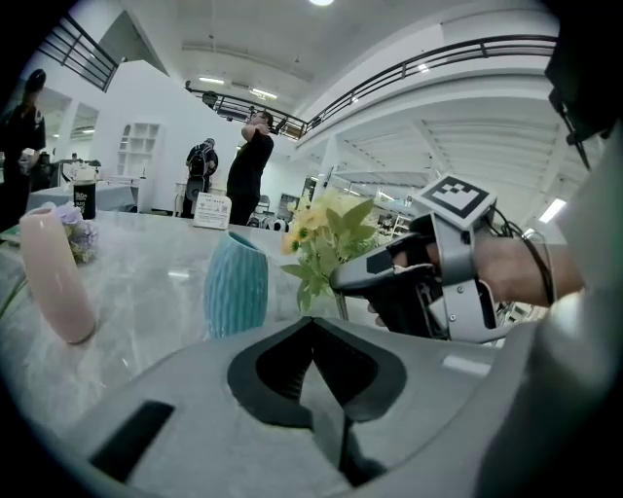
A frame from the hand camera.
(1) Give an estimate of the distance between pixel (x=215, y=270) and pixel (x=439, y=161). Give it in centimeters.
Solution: 356.0 centimeters
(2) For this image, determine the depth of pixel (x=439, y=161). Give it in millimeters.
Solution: 2052 millimeters
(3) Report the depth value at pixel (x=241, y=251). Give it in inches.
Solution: 3.7 inches
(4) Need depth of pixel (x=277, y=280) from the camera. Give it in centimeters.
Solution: 28.2 centimeters
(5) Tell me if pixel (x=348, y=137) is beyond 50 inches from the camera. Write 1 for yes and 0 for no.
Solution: 1
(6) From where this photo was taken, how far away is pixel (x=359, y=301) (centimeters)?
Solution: 28.5 centimeters
